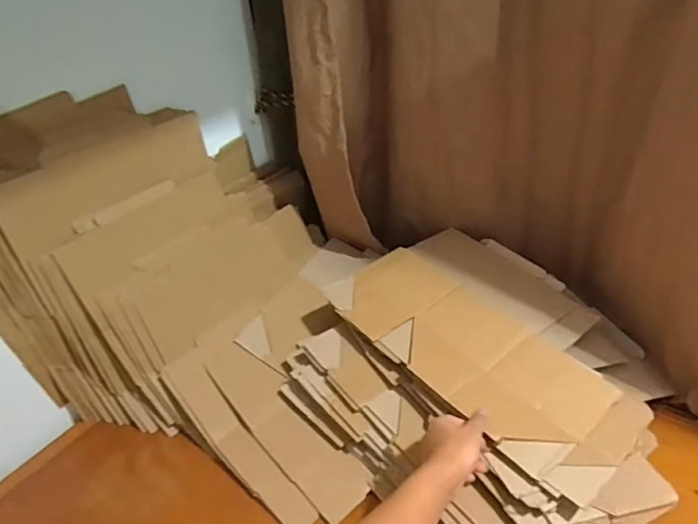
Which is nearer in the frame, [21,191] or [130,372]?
[21,191]

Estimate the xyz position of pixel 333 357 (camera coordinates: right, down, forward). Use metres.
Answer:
(-0.022, 0.139, 0.738)

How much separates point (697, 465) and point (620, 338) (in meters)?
0.200

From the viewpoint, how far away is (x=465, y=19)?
2.199 feet

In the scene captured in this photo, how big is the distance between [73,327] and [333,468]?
422 mm

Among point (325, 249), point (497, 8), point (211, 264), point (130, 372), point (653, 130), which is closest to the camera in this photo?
point (653, 130)

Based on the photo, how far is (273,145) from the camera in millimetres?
978

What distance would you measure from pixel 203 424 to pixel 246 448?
0.073 metres

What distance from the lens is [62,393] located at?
0.790m

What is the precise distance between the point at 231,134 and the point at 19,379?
0.509 meters

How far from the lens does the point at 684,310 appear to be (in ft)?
2.106

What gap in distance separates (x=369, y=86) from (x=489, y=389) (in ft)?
1.631

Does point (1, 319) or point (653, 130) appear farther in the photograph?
point (1, 319)

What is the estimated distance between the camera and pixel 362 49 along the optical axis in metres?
0.758

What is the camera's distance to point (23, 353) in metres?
0.729

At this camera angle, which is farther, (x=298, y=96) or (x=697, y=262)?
(x=298, y=96)

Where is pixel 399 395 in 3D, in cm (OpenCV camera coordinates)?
(7.0, 18.2, 68.9)

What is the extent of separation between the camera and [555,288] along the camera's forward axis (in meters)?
0.804

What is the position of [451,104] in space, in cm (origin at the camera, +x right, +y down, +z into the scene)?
(15.8, -24.1, 77.5)

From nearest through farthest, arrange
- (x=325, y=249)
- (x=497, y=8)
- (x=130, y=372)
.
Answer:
(x=497, y=8) < (x=130, y=372) < (x=325, y=249)

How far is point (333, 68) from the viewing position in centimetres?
71.8

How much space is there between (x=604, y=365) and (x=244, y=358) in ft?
1.771

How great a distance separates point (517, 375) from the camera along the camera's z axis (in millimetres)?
661
